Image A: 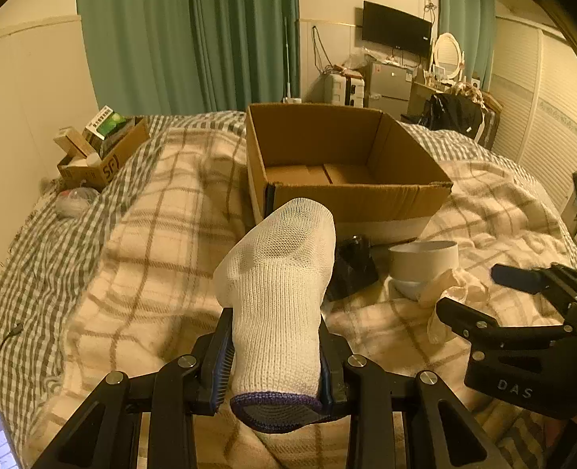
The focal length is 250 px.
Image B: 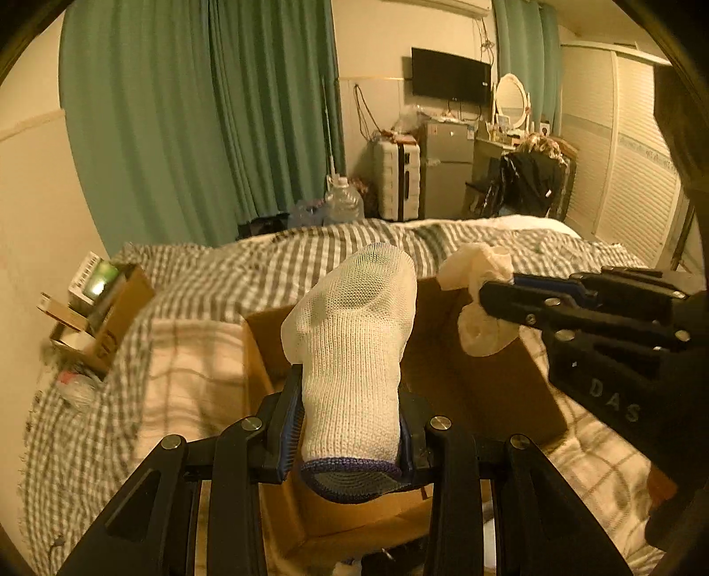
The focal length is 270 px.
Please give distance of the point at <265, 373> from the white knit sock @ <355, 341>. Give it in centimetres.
about 17.3 cm
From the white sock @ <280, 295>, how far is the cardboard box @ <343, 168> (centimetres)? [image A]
about 35.3 cm
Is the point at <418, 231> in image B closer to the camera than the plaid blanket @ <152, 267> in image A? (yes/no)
no
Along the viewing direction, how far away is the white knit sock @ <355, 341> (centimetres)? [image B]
about 9.7 cm
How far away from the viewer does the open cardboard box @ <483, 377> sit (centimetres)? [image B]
about 24.8 cm
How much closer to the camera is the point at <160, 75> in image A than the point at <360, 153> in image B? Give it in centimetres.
87.5 cm
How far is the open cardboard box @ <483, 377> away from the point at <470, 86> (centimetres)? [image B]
about 244.6 cm
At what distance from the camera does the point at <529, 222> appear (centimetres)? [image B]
about 67.4 cm
